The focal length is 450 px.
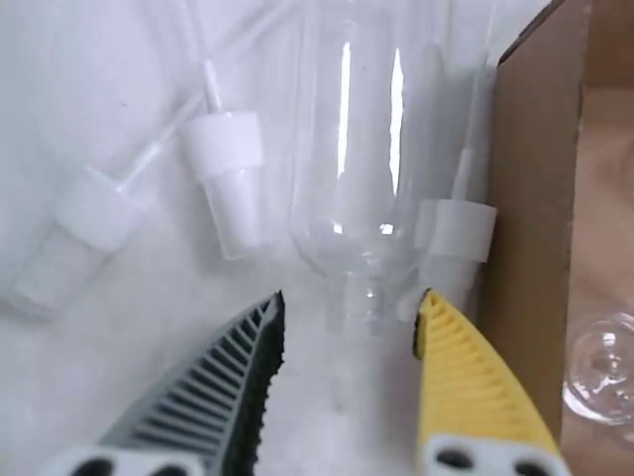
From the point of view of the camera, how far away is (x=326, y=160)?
154 mm

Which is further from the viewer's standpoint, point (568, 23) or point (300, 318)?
point (300, 318)

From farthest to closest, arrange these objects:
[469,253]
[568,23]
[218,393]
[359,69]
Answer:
[359,69] > [469,253] > [568,23] > [218,393]

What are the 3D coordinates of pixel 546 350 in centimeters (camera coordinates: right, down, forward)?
(5.5, 2.7, 10.7)

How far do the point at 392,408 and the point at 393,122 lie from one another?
0.097m

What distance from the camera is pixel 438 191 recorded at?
0.155 metres

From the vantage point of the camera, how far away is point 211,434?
0.082 m

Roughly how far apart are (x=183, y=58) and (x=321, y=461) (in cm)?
14.2

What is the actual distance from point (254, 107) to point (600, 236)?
0.421 feet

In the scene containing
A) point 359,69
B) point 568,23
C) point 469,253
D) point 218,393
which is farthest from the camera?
point 359,69

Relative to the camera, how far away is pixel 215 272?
0.148 m

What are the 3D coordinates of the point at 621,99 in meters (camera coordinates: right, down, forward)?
(0.108, -0.049, 0.159)

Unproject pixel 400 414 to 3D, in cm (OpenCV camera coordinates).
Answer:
(2.7, 5.7, 14.7)

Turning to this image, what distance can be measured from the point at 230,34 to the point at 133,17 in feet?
0.110

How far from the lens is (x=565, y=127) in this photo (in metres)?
0.110

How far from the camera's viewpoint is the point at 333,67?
0.516 ft

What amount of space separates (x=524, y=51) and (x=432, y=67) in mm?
31

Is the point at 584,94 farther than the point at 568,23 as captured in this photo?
Yes

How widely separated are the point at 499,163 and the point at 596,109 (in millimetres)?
46

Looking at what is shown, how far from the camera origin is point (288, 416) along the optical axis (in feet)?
0.474

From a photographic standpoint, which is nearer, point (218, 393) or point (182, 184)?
point (218, 393)

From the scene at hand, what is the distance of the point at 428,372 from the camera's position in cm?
9.9

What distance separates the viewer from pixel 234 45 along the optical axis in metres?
0.156
